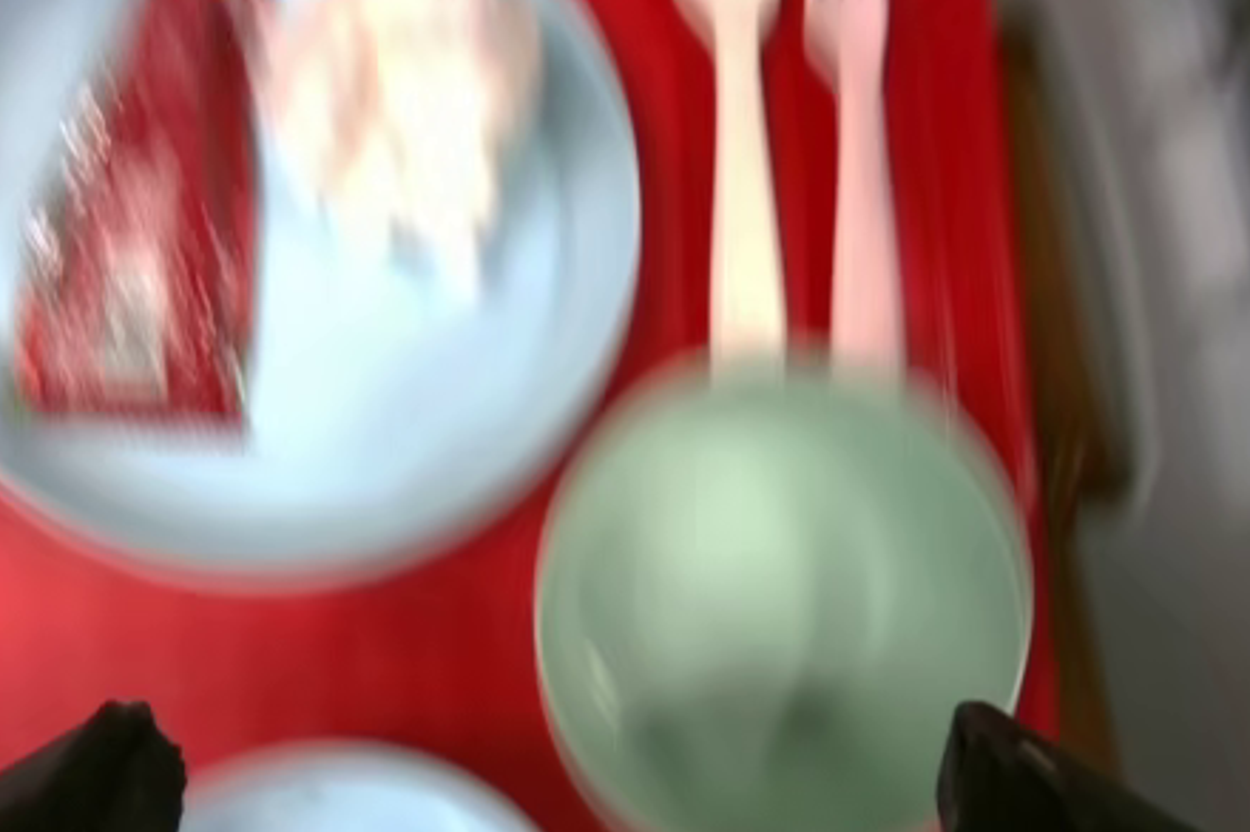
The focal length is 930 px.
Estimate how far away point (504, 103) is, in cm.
24.2
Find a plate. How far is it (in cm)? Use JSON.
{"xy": [424, 398], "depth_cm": 23.8}
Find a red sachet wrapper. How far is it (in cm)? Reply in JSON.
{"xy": [140, 299], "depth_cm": 22.3}
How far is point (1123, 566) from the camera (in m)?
0.256
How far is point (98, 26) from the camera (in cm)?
23.1
